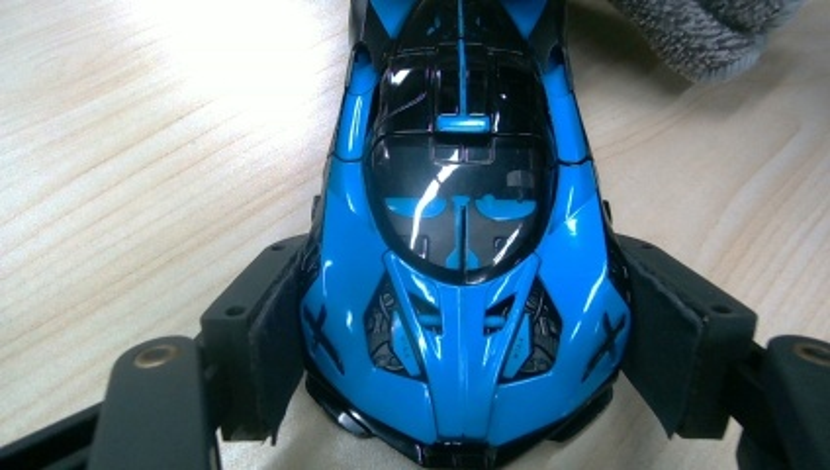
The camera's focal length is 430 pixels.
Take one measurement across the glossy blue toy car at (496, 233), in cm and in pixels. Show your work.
Real size ≈ 5.7 cm
Edges: (312, 233), (609, 233)
Size in pixels = 609 - 312 = 297 px
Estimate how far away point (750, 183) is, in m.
0.127
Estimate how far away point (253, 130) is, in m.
0.139
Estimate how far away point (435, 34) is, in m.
0.095
